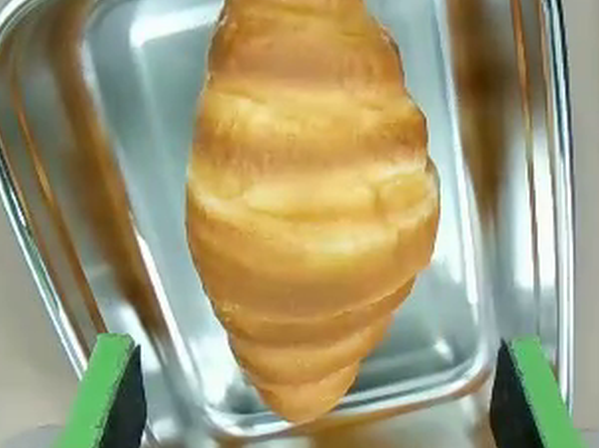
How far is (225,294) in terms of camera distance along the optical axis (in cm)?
18.3

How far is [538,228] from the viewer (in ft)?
0.58

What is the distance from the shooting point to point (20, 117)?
0.520ft

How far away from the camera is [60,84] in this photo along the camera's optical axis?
0.597 ft

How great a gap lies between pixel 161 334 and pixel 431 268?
0.297ft

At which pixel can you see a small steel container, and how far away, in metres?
(2,64), 0.144 metres

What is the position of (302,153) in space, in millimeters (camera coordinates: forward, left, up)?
(166, -1, 16)

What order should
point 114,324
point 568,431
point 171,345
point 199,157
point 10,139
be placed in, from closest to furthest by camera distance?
point 568,431, point 10,139, point 199,157, point 114,324, point 171,345

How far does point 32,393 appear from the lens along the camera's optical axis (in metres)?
0.25

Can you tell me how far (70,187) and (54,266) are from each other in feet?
0.09

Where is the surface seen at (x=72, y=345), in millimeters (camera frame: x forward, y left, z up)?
(171, 56, -31)

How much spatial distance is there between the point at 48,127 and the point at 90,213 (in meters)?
0.03

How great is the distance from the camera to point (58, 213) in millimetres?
177

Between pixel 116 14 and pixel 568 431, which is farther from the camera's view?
pixel 116 14

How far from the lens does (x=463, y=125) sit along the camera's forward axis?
0.21 m

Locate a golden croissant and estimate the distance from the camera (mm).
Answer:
(310, 193), 168 mm

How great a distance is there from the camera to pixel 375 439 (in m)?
0.24

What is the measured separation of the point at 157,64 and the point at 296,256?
6.9 cm

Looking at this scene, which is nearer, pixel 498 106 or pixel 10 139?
pixel 10 139
